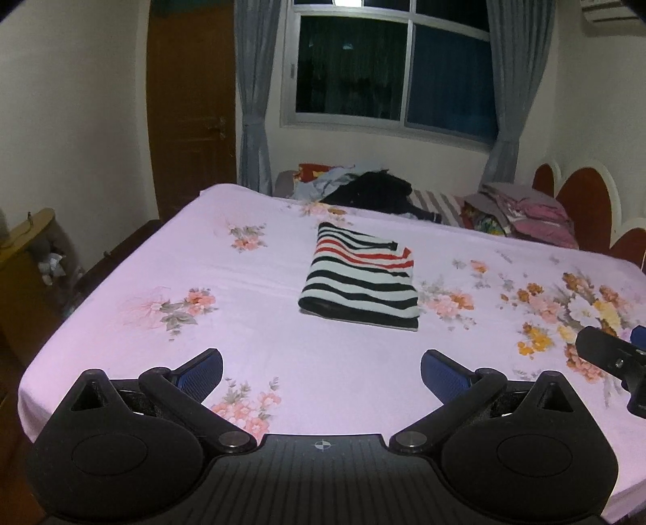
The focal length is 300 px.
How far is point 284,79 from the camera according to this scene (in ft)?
5.939

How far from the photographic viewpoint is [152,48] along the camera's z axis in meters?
1.598

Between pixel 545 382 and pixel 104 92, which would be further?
pixel 104 92

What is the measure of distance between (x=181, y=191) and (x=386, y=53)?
1.966 meters

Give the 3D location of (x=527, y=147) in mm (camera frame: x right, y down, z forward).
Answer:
(1581, -1033, 1784)

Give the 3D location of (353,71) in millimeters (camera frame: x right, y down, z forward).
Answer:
(210, -1491, 1781)

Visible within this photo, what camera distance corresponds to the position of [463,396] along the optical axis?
0.259 ft

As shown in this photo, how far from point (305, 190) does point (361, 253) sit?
1032mm

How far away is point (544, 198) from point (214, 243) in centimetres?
168.6

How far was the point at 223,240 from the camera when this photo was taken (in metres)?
0.687

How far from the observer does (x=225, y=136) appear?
2.027m

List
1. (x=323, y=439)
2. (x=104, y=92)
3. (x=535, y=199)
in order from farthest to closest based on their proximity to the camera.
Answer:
(x=104, y=92)
(x=535, y=199)
(x=323, y=439)

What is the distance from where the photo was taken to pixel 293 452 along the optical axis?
0.057 m

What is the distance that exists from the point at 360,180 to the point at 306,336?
4.232 ft

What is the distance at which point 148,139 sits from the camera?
2.064m

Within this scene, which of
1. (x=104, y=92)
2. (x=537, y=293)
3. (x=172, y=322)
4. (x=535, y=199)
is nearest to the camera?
(x=172, y=322)

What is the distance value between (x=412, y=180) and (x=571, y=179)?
1195mm

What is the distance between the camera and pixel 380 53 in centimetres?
167.5

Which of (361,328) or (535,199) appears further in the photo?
(535,199)

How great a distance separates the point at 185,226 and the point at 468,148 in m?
2.077

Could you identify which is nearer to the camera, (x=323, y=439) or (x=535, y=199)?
(x=323, y=439)

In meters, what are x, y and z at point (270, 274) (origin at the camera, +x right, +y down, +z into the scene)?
(-0.108, -0.011, 0.606)

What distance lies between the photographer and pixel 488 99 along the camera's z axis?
67.79 inches
